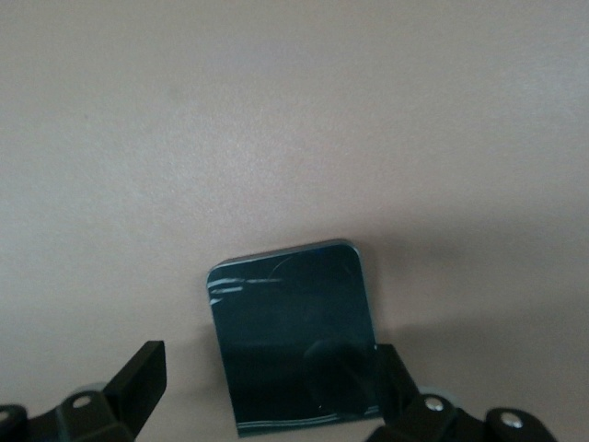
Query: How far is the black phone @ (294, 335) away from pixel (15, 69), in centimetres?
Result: 19.7 centimetres.
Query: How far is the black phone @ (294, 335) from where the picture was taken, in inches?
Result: 6.4 inches.
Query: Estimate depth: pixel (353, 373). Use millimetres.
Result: 159 millimetres.
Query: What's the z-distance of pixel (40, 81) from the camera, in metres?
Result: 0.184 metres.
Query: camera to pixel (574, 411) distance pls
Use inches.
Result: 6.6 inches.
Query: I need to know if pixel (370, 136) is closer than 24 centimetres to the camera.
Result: Yes.
